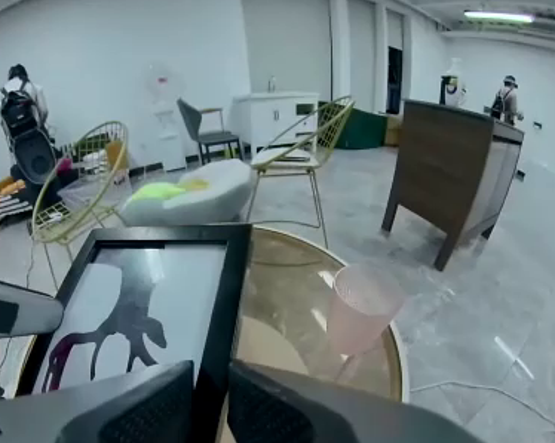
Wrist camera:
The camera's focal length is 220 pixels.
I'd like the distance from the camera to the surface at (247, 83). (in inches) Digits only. 110.9
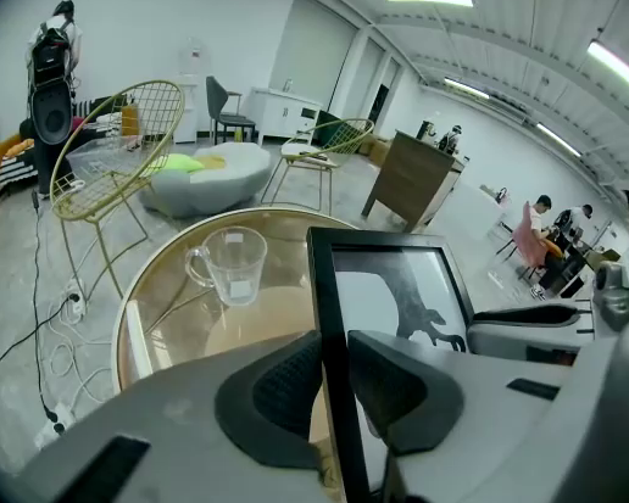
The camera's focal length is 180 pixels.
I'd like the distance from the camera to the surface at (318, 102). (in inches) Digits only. 95.1
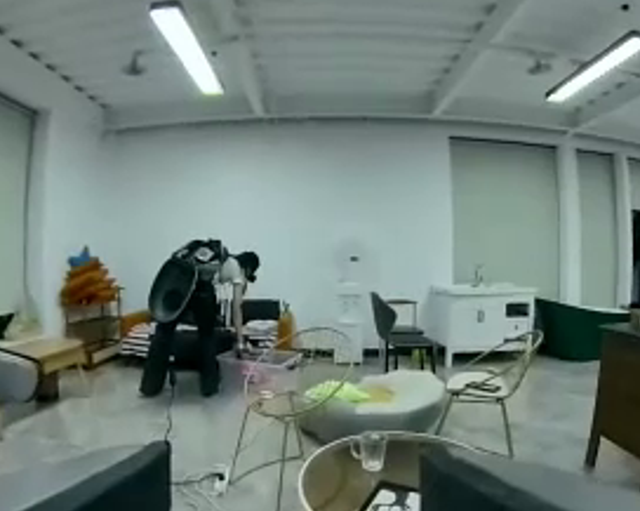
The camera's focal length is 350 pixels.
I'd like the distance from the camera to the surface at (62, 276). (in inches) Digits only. 117.8
